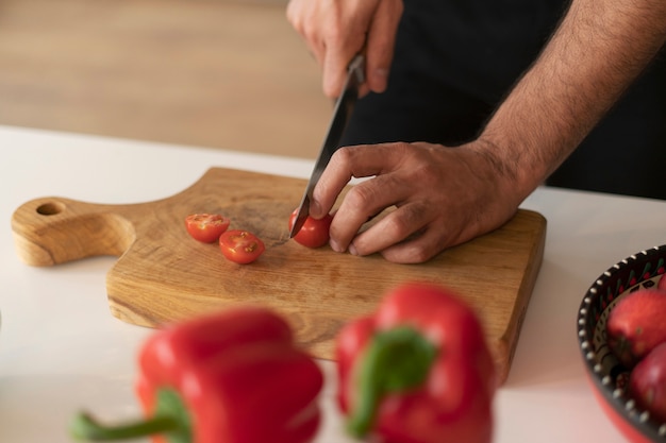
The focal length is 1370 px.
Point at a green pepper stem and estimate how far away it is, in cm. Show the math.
Pixel: (388, 372)
Endpoints: (348, 430), (418, 331)
Span in the image = sqrt((418 - 348)^2 + (430 - 331)^2) = 121 px
Physical span: about 5.0 cm
Depth = focal length * physical span / span in the image = 1370 * 5.0 / 121 = 56.6 cm
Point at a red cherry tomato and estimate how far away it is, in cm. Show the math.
Pixel: (240, 246)
Endpoints: (219, 241), (263, 252)
Span in the image = sqrt((263 - 219)^2 + (252 - 241)^2) = 45 px
Physical span: about 3.0 cm
Depth = focal length * physical span / span in the image = 1370 * 3.0 / 45 = 91.3 cm
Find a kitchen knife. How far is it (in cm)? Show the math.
Pixel: (332, 135)
Endpoints: (292, 237), (362, 54)
Span in the image = sqrt((362 - 292)^2 + (237 - 54)^2) = 196 px
Physical span: about 14.9 cm
Depth = focal length * physical span / span in the image = 1370 * 14.9 / 196 = 104.1 cm
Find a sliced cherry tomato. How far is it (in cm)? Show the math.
Pixel: (206, 226)
Endpoints: (185, 226), (228, 226)
Span in the image = 228 - 185 = 43 px
Physical span: about 2.9 cm
Depth = focal length * physical span / span in the image = 1370 * 2.9 / 43 = 92.4 cm
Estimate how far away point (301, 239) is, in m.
0.94
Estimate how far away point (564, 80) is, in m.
0.99
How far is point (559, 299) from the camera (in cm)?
92.5
